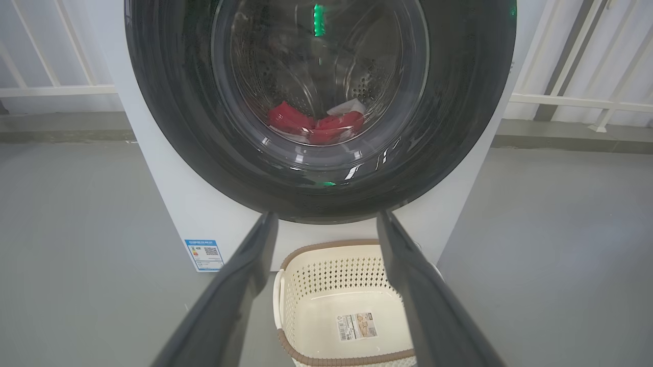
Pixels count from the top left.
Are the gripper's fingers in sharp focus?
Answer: No, they look blurry.
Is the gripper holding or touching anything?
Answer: No, its fingers are open and don't appear to be holding anything.
Which sits closer to the camera, the point at column 508, row 246 or the point at column 233, row 156, in this frame?
Answer: the point at column 233, row 156
What's the depth of the white railing seen at column 567, row 99 in this frame?
Answer: 1170 mm
What's the difference between how far the point at column 578, row 175 is and how far the point at column 409, row 127 is from the camera?
Answer: 611 mm
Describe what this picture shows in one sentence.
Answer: A gripper's two dark fingers are in front of a white front-loading washing machine with red and white items inside its drum, and a cream basket sits on the grey floor below.
Camera-to-point at column 287, row 208 range?
Answer: 443 mm
